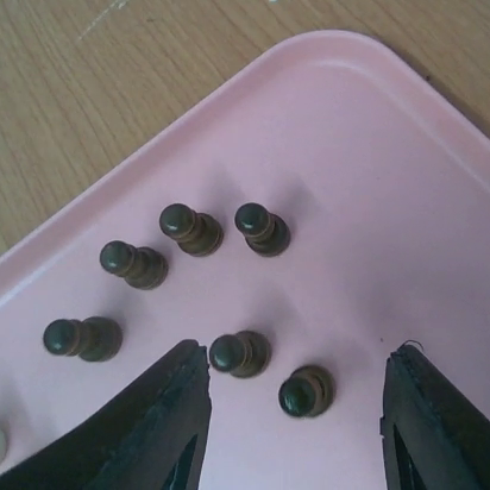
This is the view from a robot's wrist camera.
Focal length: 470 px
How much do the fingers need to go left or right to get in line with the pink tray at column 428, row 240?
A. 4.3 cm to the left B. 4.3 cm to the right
B
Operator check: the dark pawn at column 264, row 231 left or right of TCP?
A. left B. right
A
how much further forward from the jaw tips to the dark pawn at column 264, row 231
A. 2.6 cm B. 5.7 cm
B
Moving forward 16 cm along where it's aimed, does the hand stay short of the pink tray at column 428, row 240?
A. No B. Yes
A
